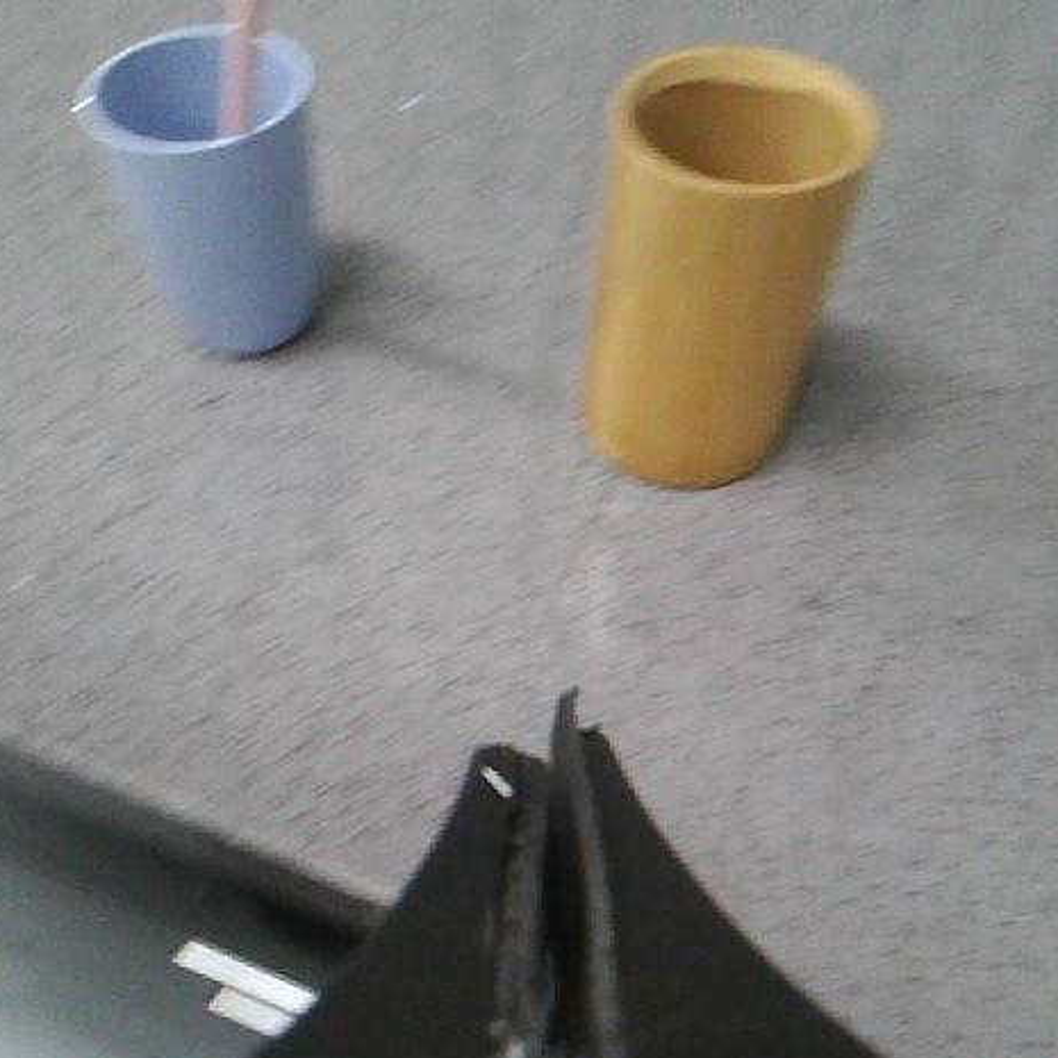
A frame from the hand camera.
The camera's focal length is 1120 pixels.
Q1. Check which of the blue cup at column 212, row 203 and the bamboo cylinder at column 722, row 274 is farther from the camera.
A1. blue cup

